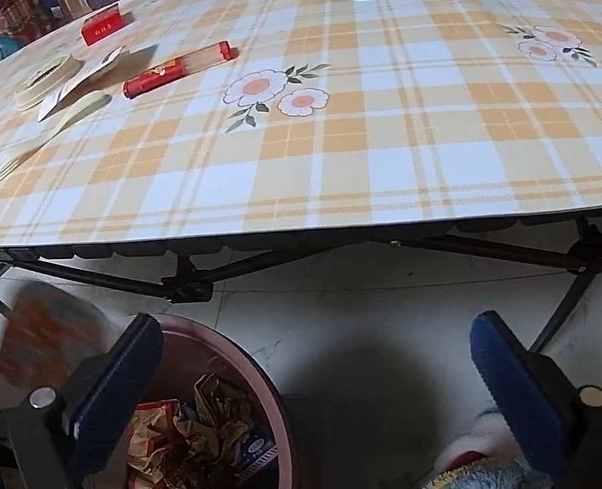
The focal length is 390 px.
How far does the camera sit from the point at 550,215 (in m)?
0.122

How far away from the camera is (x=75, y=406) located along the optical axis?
0.067 meters

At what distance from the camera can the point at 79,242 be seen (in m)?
0.164

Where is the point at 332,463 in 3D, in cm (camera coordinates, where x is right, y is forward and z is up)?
(4.4, 50.9, -33.1)

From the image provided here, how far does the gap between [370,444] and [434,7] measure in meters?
0.557

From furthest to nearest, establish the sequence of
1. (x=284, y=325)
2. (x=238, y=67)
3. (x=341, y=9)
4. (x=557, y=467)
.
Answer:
(x=284, y=325)
(x=341, y=9)
(x=238, y=67)
(x=557, y=467)

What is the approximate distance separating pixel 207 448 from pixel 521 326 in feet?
1.682

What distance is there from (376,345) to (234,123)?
500 mm

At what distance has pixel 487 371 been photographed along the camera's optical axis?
96 mm

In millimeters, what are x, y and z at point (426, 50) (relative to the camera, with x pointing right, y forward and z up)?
(76, 203, 117)

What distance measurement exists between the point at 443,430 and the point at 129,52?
0.629 metres

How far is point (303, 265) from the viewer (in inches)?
28.72

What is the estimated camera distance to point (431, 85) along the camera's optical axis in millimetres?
180

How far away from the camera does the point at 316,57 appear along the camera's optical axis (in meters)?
0.220

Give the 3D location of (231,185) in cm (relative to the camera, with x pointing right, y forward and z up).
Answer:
(-3.0, 16.3, 2.5)

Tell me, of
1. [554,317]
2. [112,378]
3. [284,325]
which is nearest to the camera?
[112,378]

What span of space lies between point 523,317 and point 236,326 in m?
0.502

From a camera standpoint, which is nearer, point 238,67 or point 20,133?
point 238,67

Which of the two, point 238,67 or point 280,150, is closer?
point 280,150

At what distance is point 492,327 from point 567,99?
143 millimetres

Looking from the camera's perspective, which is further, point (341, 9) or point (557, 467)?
point (341, 9)

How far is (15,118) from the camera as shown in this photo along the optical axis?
30.5 centimetres

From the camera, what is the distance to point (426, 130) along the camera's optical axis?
0.525 feet
